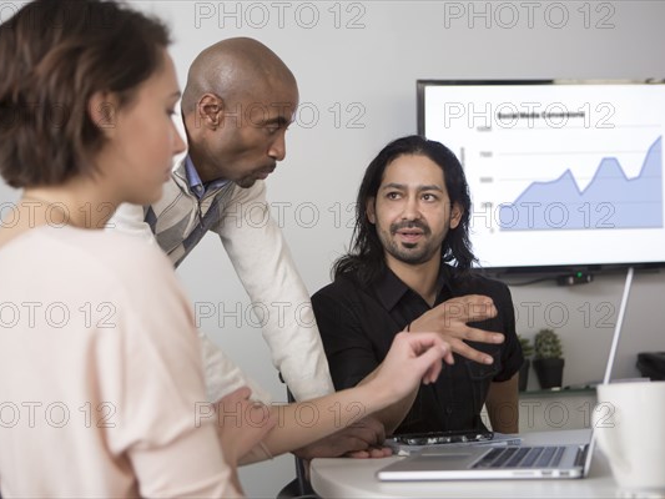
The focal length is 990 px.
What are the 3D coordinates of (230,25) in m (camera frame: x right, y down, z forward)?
(-0.34, -0.74, 3.26)

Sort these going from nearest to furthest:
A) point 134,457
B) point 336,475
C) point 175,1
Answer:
1. point 134,457
2. point 336,475
3. point 175,1

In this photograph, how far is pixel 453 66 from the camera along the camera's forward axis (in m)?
3.41

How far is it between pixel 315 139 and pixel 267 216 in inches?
47.1

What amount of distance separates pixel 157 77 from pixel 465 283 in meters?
1.71

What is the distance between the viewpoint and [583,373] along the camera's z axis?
3485mm

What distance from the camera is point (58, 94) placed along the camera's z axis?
0.95m

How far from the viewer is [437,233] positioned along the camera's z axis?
8.48 ft

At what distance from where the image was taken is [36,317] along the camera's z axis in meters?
0.91

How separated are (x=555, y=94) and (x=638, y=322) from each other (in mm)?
878

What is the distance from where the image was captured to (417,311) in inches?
96.3

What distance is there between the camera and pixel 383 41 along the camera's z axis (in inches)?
132

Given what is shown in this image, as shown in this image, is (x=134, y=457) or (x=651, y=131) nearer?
(x=134, y=457)

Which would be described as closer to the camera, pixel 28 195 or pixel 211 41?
pixel 28 195

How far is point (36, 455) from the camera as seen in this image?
936mm

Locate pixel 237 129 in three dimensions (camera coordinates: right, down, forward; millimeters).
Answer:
(-197, -250, 2044)

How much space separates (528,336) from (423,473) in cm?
230

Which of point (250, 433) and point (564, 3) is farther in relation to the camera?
point (564, 3)

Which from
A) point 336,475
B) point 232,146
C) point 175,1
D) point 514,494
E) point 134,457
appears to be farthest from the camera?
point 175,1

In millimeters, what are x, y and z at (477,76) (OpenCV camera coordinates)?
(502, -599, 3426)

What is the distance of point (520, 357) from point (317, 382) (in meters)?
0.86

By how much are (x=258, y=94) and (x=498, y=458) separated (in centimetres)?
104

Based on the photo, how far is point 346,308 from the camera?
93.7 inches
